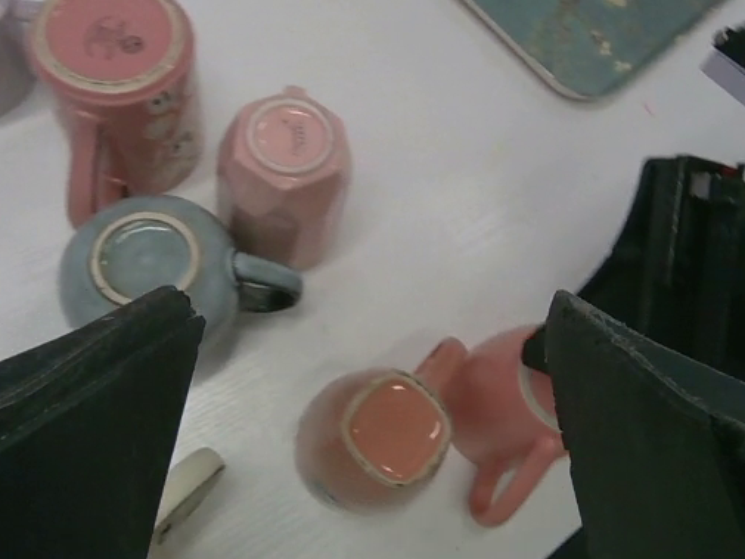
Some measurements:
In which direction, right or left, would the patterned pink mug at (497, 394) travel across the frame if it were brought toward the middle?
Answer: left
If I tell someone standing where the camera is to look left of the patterned pink mug at (497, 394) to find the grey-blue mug at (151, 244), is that correct advice?
Answer: yes
To move the grey-blue mug at (151, 244) toward the frame edge it is already nearest, should the wrist yaw right or left?
Answer: right
